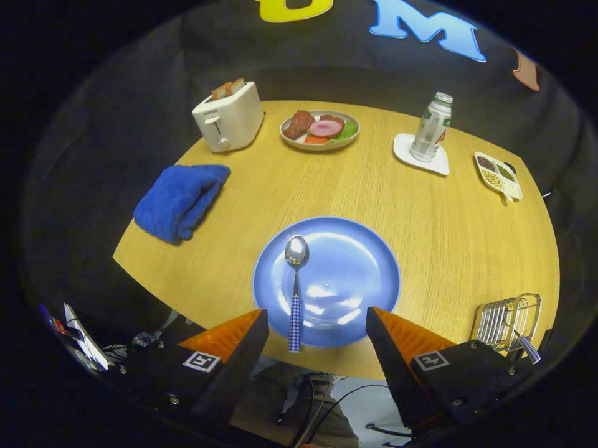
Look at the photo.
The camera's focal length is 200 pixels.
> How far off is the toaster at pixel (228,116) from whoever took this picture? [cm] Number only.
38.6
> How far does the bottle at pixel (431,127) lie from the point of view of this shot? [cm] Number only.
30.1
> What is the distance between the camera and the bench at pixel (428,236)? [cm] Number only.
29.5
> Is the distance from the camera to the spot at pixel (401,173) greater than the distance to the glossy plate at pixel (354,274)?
Yes
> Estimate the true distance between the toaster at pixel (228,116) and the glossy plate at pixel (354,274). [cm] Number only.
45.3
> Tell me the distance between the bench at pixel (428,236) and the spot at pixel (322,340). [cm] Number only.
25.4
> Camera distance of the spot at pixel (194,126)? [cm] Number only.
83.4
